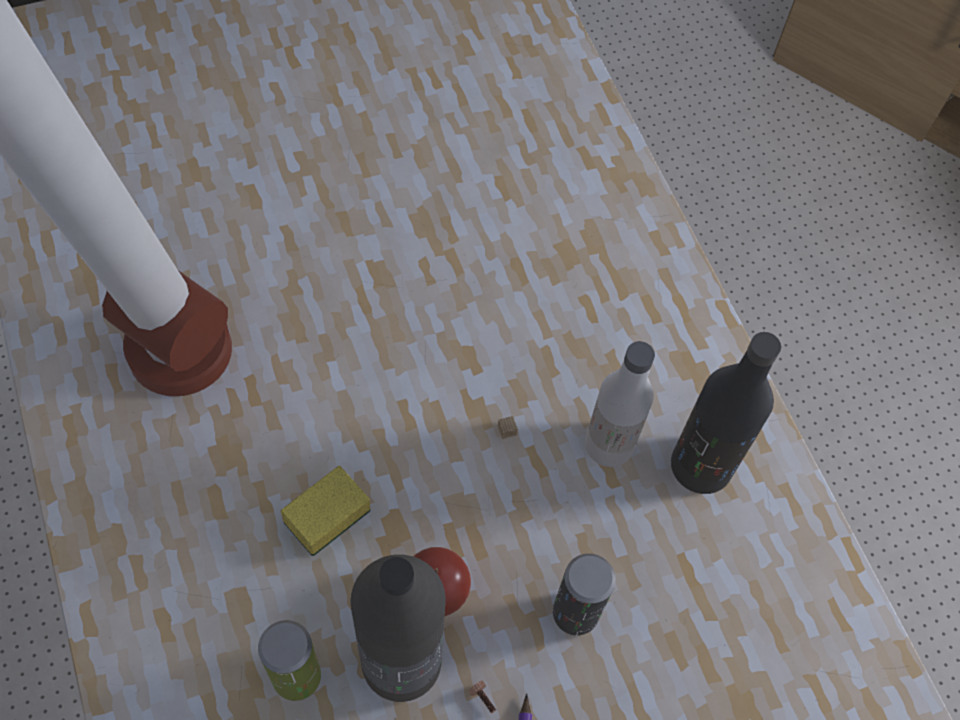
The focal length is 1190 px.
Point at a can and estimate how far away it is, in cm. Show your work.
Pixel: (290, 660)
Endpoints: (265, 668), (314, 652)
Span in the image = √((314 − 265)² + (668 − 652)²) = 52 px
True span ≈ 5.0 cm
Depth = focal length × true span ÷ span in the image = 1190 × 5.0 ÷ 52 = 114.4 cm
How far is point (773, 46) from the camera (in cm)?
294.4
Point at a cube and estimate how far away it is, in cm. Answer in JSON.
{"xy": [507, 427], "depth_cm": 142.6}
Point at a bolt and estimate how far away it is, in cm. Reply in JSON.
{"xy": [482, 695], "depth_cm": 128.2}
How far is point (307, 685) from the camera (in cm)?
124.2
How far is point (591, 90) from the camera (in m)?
1.700
